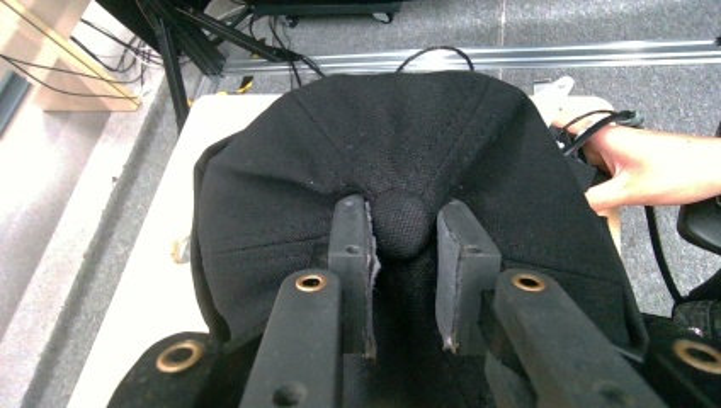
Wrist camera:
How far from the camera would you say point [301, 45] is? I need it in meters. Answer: 1.48 meters.
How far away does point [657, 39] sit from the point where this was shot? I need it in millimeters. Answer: 1098 millimeters.
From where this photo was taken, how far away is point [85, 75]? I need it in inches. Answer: 54 inches.
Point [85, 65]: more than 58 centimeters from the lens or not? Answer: Yes.
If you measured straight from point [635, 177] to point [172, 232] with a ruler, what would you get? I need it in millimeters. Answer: 545 millimeters.
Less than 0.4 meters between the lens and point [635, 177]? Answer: Yes.
